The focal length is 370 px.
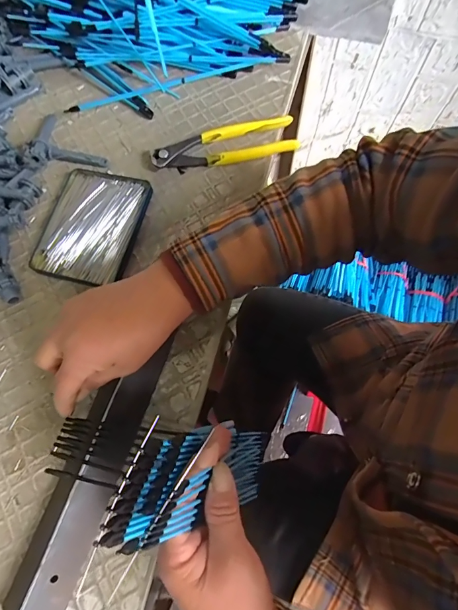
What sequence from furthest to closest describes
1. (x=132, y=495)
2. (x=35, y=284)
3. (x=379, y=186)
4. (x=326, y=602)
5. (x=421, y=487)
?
1. (x=326, y=602)
2. (x=35, y=284)
3. (x=379, y=186)
4. (x=421, y=487)
5. (x=132, y=495)

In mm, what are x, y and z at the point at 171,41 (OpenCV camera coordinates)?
(-70, -318, 447)

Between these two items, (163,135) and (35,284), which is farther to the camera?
(163,135)

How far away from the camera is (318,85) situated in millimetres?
746

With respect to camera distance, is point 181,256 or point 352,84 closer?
point 181,256

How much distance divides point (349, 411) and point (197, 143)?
0.39m

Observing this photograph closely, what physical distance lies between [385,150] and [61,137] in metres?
0.37

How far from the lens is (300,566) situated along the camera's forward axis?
482 mm

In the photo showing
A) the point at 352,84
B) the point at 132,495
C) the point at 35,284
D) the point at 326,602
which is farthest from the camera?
the point at 352,84

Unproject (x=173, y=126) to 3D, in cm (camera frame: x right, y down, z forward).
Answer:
(-6.7, -21.6, 44.7)

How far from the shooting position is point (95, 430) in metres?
0.31

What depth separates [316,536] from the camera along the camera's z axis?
47.7cm

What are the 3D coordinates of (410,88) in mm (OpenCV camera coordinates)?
(342, -408, 699)

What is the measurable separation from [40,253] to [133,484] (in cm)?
28.0

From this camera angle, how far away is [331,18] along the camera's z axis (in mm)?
484

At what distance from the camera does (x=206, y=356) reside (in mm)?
353

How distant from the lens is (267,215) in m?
0.28

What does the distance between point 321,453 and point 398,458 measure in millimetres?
440

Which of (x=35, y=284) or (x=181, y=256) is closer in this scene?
(x=181, y=256)

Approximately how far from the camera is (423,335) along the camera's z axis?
518 millimetres

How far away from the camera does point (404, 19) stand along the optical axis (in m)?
0.60

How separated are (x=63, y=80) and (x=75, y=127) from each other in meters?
0.08

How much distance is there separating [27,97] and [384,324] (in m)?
0.56
